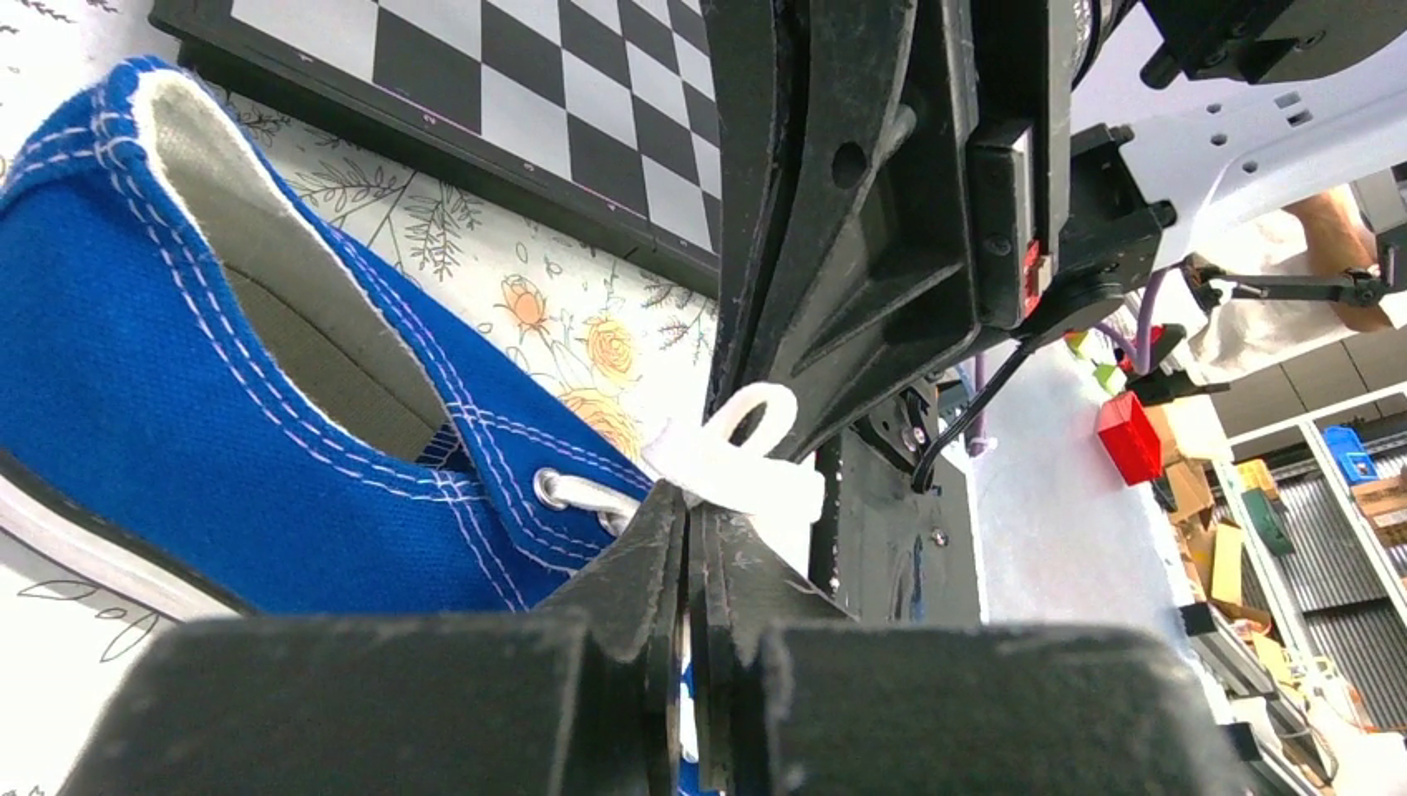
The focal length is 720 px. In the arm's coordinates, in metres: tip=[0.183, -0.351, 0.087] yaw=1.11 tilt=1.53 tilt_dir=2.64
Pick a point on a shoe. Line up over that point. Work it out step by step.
Shoe: pixel (281, 443)
Where the gripper would land: (504, 598)
Gap right in the image ≈ -0.073 m
Gap up in the image ≈ -0.010 m (as if seen from straight overhead; perspective puts the point's pixel above the landing spot)
Image right, in the arm's axes = (cos(yaw), sin(yaw)) = (cos(1.11), sin(1.11)) = (0.445, 0.896)
Image up, in the arm's axes = (-sin(yaw), cos(yaw)) = (-0.896, 0.445)
Move = gap right × image right + gap up × image up = -0.073 × (0.445, 0.896) + (-0.010) × (-0.896, 0.445) = (-0.024, -0.070) m
New position = tip + move = (0.183, -0.351) + (-0.024, -0.070) = (0.159, -0.421) m
Distance to move = √((-0.024)² + (-0.070)²) = 0.074 m
Lined up before the move (within 0.02 m)? 0.074 ≥ 0.02, so no
